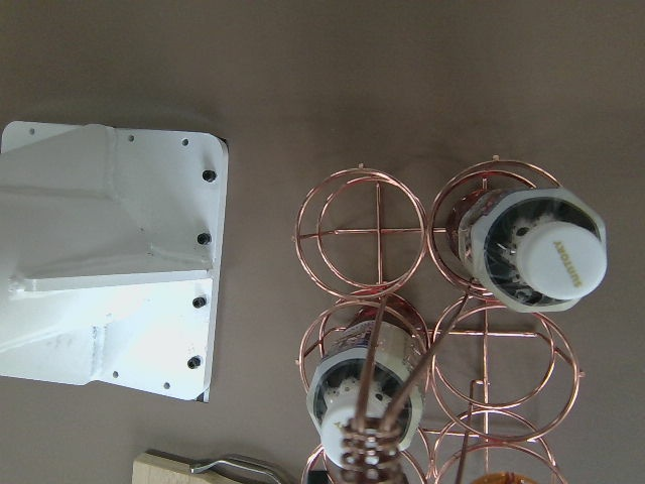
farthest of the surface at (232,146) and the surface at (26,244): The surface at (232,146)
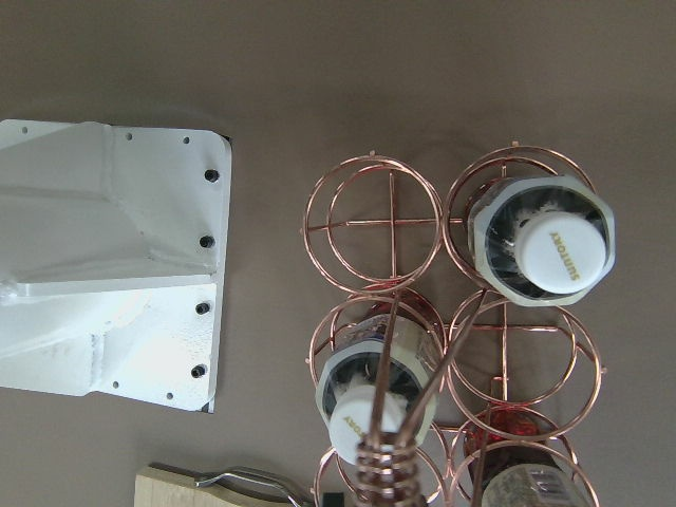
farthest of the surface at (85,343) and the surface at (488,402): The surface at (85,343)
